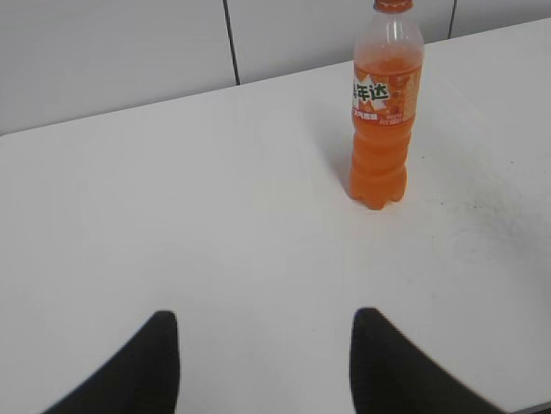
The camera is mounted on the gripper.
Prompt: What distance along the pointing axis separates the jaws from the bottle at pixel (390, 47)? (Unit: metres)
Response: 0.321 m.

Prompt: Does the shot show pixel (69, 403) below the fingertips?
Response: Yes.

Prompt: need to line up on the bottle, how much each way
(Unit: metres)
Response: 0.113 m to the right, 0.063 m up.

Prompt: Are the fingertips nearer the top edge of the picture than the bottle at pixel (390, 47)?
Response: No.

